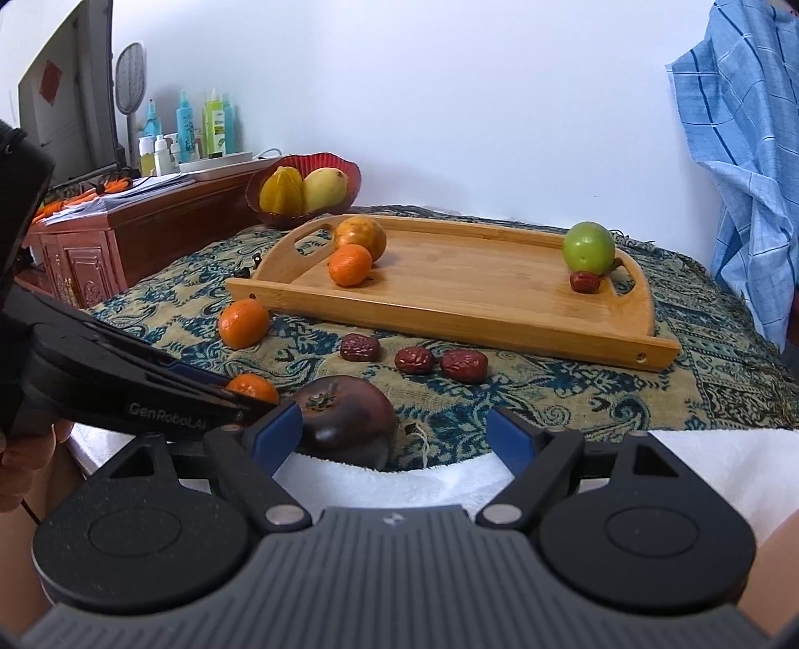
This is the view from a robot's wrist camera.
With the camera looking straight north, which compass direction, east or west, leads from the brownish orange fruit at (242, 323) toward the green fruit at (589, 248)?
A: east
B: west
A
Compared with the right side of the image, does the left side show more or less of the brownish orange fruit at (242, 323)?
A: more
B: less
A
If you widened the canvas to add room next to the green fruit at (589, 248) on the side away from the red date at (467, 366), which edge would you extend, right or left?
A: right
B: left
A
